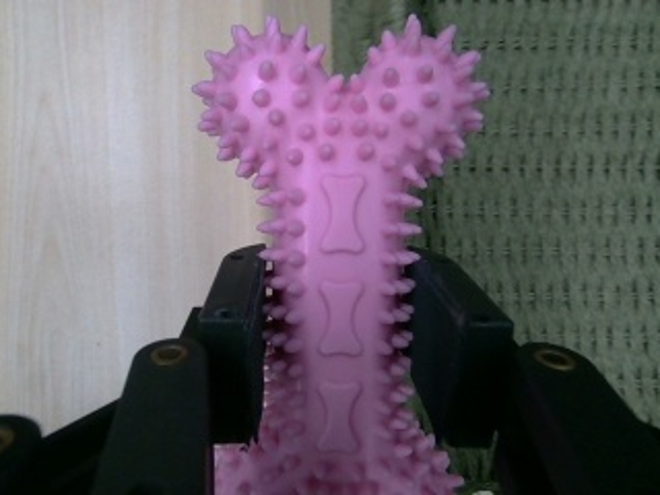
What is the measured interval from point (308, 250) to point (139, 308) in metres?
0.21

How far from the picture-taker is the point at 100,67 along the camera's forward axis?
0.25m

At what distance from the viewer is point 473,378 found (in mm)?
73

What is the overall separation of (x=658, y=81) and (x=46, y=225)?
0.37 m

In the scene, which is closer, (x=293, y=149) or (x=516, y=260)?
(x=293, y=149)

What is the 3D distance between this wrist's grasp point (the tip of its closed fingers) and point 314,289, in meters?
0.04

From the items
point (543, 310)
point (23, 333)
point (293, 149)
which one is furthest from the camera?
point (543, 310)

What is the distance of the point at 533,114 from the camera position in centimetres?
27.8

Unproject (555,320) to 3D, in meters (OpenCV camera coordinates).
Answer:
(0.133, 0.044, 0.279)

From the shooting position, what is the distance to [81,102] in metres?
0.25

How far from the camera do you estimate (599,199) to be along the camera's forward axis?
283 millimetres

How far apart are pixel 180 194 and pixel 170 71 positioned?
73mm

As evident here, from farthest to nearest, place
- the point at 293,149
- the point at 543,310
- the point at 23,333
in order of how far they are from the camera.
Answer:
the point at 543,310, the point at 23,333, the point at 293,149

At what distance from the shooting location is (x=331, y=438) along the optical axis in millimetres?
78

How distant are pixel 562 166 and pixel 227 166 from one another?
0.20 metres

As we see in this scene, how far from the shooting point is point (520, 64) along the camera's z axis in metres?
0.28

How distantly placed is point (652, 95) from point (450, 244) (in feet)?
0.50

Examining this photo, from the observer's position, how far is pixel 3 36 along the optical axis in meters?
0.24

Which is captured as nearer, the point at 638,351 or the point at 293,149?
the point at 293,149

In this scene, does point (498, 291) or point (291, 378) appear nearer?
point (291, 378)

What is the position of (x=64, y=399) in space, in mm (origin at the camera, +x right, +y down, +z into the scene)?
(-155, 89, 247)

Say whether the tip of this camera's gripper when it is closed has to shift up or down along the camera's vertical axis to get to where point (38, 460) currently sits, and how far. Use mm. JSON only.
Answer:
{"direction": "down", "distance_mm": 17}

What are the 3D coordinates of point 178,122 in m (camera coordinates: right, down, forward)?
(-0.089, -0.073, 0.256)

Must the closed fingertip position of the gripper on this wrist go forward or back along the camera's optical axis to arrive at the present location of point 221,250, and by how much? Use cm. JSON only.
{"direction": "forward", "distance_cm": 14.6}

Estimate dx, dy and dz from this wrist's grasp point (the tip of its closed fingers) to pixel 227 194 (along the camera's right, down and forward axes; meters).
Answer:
(-0.059, -0.039, 0.146)

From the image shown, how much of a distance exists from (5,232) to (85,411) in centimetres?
11.5

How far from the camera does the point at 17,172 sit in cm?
24.4
